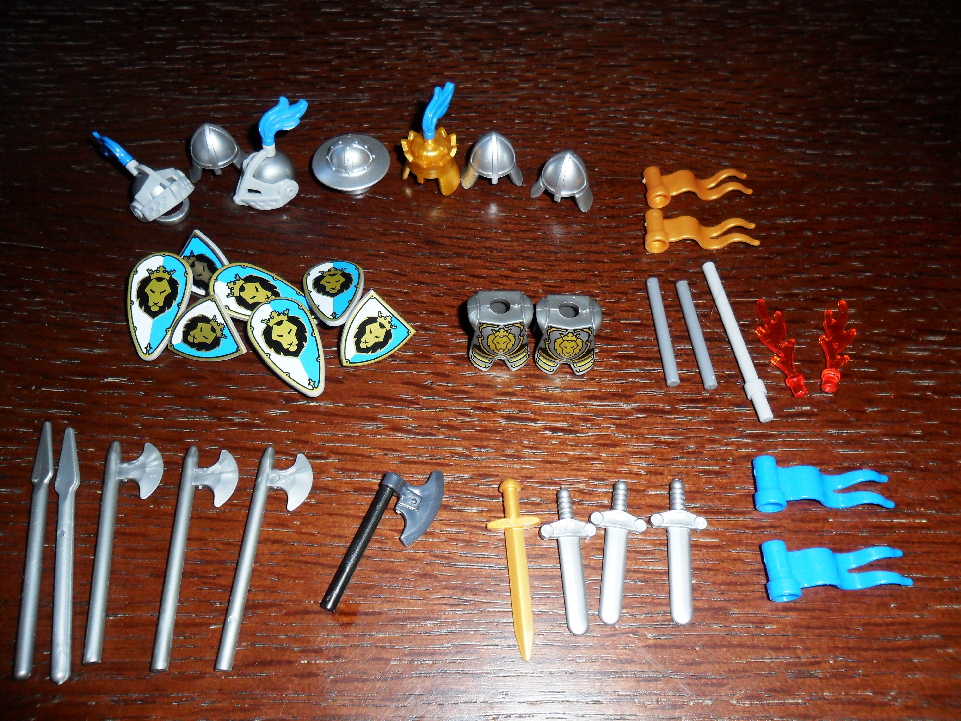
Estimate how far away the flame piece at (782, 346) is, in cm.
19.5
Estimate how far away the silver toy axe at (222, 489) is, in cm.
16.1
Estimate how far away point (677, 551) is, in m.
0.168
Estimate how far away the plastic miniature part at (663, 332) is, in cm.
19.3
